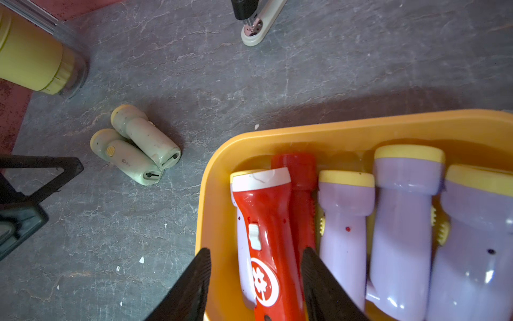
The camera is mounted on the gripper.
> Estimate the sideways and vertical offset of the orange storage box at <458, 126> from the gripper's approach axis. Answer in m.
0.137 meters to the right; 0.052 meters up.
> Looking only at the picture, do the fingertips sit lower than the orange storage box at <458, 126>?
Yes.
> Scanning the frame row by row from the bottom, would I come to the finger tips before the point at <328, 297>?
No.
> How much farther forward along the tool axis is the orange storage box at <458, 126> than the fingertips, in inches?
2.1 inches.
